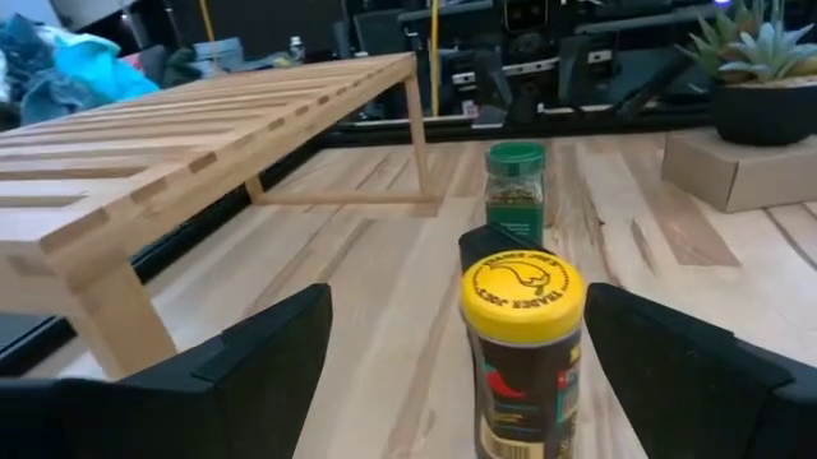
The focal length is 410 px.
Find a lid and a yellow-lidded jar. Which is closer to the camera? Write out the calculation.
Lid: at (515, 158), depth ≈ 29.6 cm
Yellow-lidded jar: at (524, 288), depth ≈ 15.9 cm
Comparison: 15.9 < 29.6
Closer: yellow-lidded jar
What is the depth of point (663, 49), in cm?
87.4
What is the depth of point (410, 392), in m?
0.26
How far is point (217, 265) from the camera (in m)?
0.45
